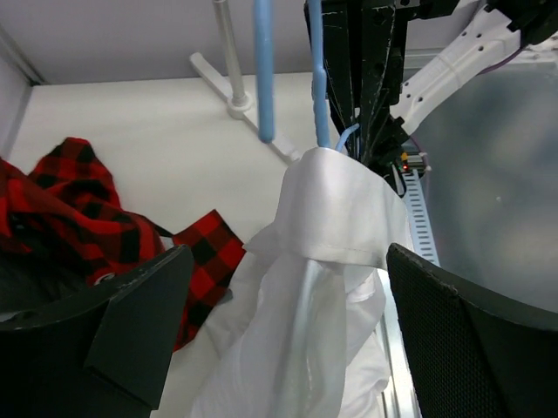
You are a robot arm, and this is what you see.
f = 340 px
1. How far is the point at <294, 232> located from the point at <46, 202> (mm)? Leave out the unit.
240
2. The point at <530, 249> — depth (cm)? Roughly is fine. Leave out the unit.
60
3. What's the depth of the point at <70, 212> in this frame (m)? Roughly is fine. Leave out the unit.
0.28
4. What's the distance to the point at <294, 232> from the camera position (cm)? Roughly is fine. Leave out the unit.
14
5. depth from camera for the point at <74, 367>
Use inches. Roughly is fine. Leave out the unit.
3
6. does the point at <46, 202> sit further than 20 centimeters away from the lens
Yep.
